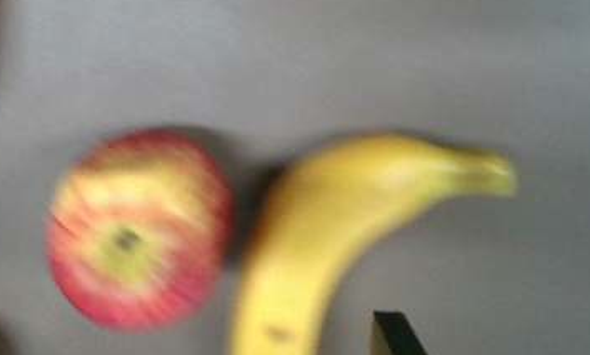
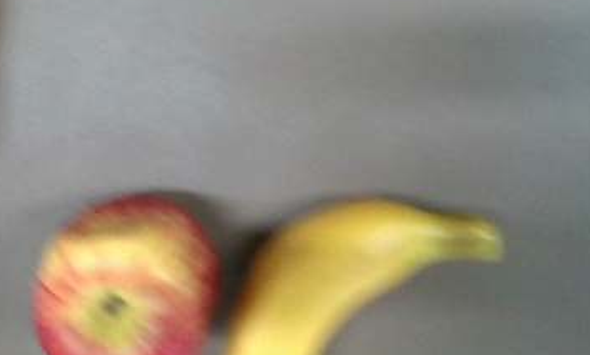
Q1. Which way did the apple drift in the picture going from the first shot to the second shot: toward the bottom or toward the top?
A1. toward the bottom

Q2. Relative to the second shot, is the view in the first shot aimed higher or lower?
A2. lower

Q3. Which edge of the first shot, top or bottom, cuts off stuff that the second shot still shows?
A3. top

